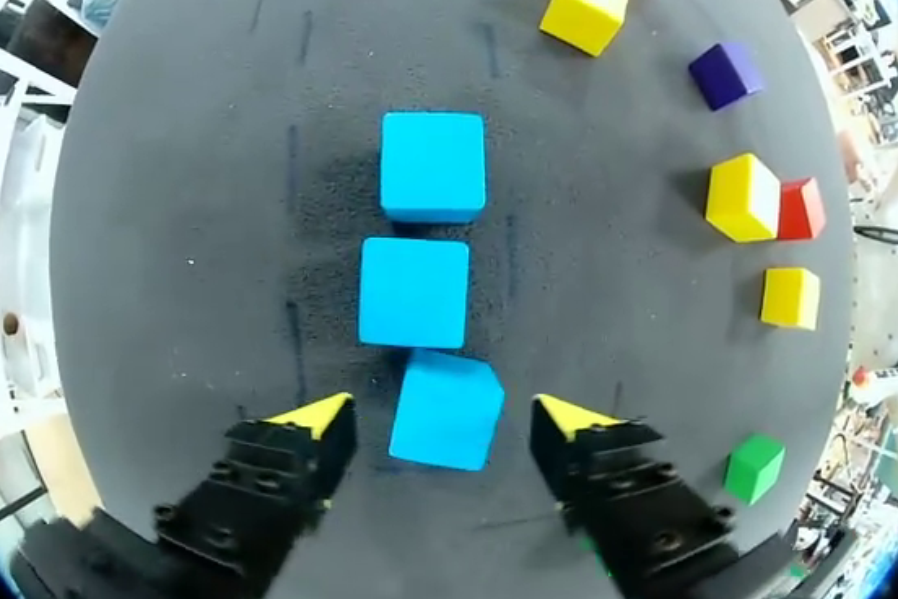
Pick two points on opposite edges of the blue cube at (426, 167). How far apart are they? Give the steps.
Physical size ≈ 2.9 cm
Edges: (381, 167), (483, 167)
Size in the image = 483 - 381 = 102 px
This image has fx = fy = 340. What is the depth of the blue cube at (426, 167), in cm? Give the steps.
Distance from the camera = focal length * physical size / size in the image = 340 * 2.9 / 102 = 9.7 cm
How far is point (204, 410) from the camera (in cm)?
12.0
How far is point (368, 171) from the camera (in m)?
0.12
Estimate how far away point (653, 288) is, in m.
0.13
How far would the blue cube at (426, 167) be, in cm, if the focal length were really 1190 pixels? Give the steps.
Distance from the camera = focal length * physical size / size in the image = 1190 * 2.9 / 102 = 33.8 cm
